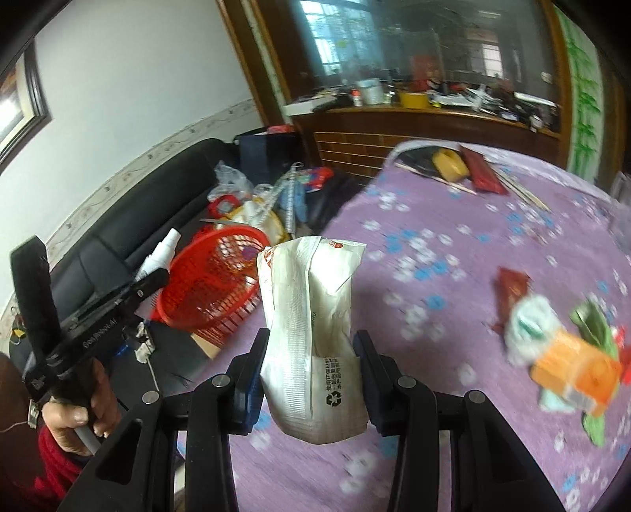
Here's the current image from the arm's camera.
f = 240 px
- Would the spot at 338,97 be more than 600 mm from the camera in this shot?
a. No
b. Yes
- b. Yes
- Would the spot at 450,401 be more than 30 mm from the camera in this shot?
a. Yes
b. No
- a. Yes
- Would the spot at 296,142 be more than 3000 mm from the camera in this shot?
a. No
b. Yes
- a. No
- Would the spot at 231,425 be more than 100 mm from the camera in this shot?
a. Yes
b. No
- b. No
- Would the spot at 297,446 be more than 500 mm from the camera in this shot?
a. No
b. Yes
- a. No
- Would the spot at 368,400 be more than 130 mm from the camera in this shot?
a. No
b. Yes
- a. No
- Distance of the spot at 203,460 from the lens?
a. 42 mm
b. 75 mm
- a. 42 mm
